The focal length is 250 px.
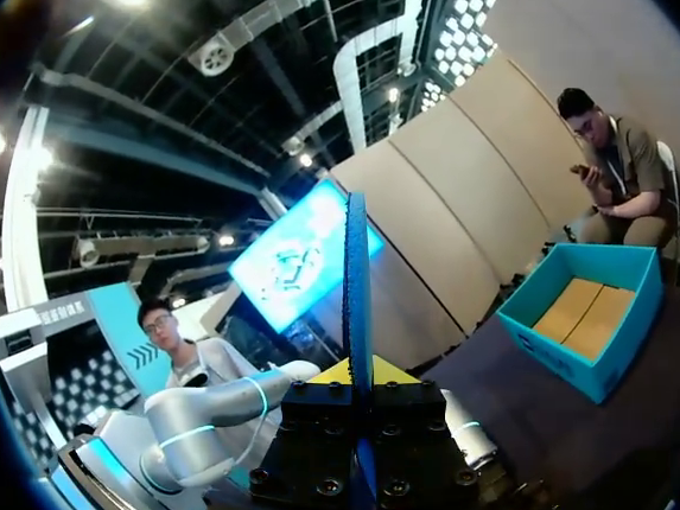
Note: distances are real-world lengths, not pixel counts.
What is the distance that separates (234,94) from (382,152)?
358.6cm

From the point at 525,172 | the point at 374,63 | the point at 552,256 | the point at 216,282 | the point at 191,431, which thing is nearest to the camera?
the point at 191,431

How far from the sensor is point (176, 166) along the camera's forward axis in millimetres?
3647

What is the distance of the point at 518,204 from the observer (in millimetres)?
1875

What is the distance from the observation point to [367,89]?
5.293m

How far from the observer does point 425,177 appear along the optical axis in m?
1.999

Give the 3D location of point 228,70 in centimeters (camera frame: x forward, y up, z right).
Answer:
(310.3, 315.4, -200.0)

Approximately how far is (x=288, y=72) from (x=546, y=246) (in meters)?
5.150

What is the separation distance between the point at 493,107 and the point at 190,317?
4.233 meters

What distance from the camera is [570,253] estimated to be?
48.0cm

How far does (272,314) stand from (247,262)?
432 millimetres

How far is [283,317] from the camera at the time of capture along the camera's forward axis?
1799 mm

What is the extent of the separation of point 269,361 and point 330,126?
229.21 inches

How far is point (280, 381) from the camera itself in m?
0.548

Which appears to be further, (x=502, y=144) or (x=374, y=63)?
(x=374, y=63)

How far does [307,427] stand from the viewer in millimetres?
69

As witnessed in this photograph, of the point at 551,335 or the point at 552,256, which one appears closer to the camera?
the point at 551,335

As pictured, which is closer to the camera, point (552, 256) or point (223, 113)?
point (552, 256)

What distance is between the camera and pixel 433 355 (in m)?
1.946

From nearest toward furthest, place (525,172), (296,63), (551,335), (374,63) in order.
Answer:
(551,335) → (525,172) → (296,63) → (374,63)

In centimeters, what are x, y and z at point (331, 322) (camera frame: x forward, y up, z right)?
(223.4, -61.2, -8.2)

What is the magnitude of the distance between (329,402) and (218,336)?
2.800 metres

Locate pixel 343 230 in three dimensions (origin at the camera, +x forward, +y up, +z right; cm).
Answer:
(177.6, 17.3, 2.4)
